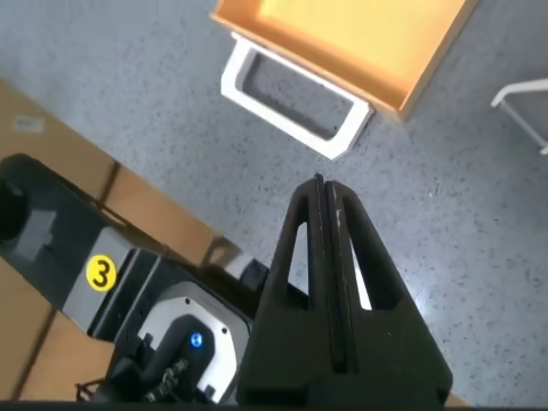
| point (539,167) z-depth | 0.29 meters |
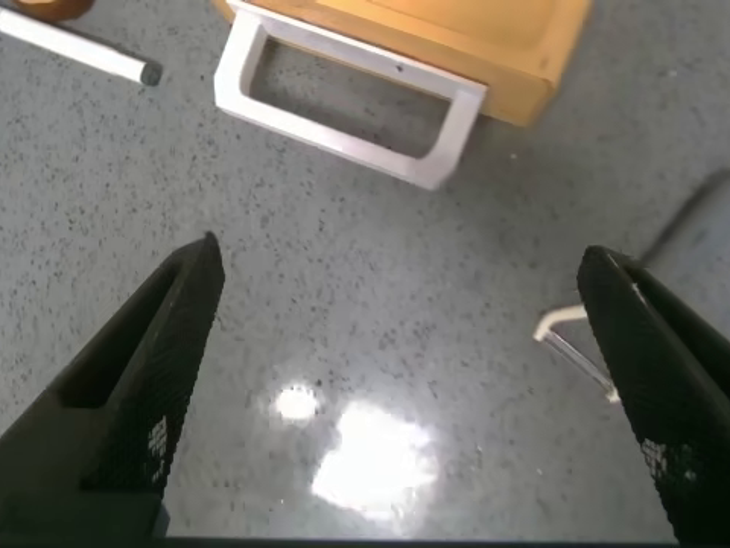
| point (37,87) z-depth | 0.34 meters |
